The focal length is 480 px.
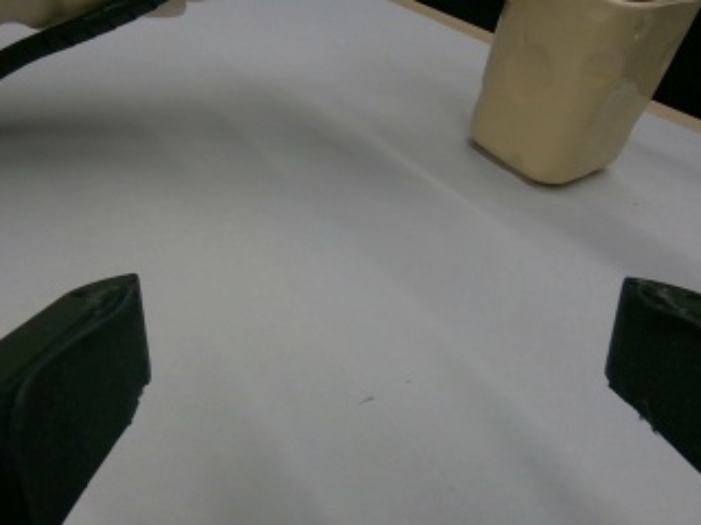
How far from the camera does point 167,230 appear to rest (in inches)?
9.45

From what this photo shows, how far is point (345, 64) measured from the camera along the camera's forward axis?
0.432 meters

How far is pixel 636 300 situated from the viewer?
0.086 metres

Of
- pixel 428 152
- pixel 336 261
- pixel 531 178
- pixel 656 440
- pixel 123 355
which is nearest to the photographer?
pixel 123 355

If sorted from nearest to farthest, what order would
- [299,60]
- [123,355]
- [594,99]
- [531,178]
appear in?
[123,355], [594,99], [531,178], [299,60]

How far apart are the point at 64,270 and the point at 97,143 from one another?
118mm

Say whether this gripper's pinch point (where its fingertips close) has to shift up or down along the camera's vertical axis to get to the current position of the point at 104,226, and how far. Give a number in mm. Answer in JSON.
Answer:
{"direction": "up", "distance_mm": 27}

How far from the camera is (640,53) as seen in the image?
0.249 m

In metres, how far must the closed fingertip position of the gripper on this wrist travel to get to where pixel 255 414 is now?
0.084

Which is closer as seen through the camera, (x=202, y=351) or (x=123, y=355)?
(x=123, y=355)

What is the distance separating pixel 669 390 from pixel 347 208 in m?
0.202

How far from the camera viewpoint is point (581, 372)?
19.9 centimetres

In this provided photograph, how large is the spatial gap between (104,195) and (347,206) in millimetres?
134

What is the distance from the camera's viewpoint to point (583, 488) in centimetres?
16.2

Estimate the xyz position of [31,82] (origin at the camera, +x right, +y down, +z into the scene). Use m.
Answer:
(-0.242, -0.137, 0.350)

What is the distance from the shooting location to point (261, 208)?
26.1cm

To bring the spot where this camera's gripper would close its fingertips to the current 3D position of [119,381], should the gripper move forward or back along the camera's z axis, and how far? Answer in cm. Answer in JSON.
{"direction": "back", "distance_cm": 3.8}

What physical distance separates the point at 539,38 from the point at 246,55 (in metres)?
0.267

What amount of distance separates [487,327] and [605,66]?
0.500 feet

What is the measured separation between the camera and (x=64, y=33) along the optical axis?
249 mm

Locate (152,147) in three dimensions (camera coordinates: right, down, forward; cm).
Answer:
(-12.6, -7.3, 29.8)

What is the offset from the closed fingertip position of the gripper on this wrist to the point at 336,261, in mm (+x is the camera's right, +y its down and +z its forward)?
(-13, -9, 123)

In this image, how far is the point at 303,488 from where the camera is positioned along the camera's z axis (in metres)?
0.153

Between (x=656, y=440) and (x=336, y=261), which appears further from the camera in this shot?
(x=336, y=261)

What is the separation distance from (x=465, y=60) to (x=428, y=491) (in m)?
0.424

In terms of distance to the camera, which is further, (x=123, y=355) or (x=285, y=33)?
(x=285, y=33)

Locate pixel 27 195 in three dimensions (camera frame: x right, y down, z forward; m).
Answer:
(-0.175, -0.036, 0.250)
